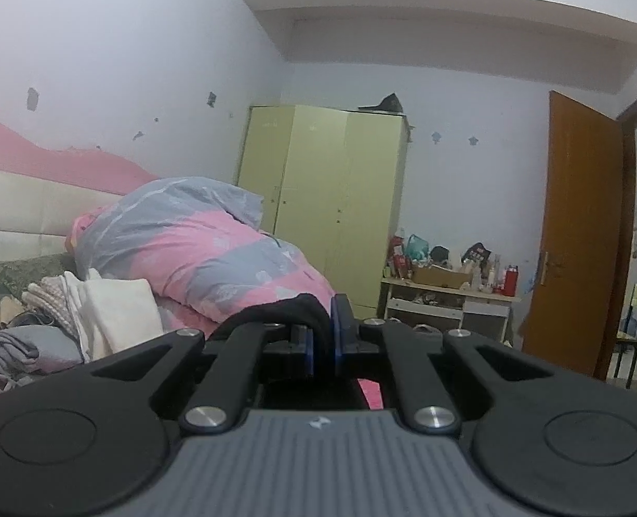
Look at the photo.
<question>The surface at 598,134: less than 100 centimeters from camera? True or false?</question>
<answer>false</answer>
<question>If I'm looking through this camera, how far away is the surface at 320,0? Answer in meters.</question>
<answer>The surface at 320,0 sits about 2.131 meters away.</answer>
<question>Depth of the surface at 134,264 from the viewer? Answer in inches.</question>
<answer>That's 37.7 inches.</answer>
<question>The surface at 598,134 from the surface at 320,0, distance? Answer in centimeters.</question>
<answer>The distance is about 209.5 centimeters.</answer>
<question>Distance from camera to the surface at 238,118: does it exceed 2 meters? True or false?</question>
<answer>true</answer>
